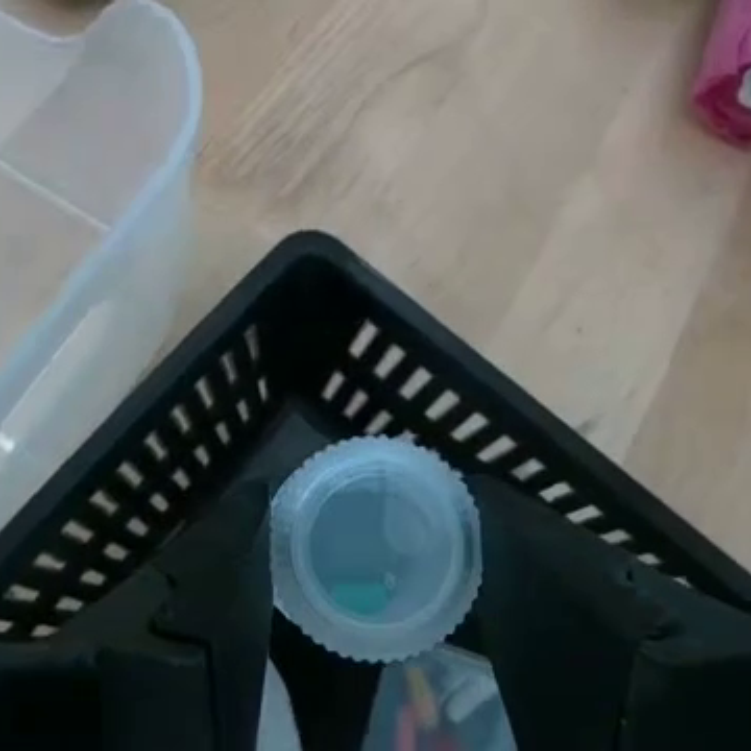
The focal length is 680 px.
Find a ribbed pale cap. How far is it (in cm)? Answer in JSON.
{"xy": [374, 547], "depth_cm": 9.9}
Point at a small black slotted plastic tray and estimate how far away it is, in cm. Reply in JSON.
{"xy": [324, 303], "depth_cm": 13.2}
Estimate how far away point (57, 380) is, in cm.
16.3
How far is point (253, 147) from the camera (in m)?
0.19
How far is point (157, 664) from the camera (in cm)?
4.6
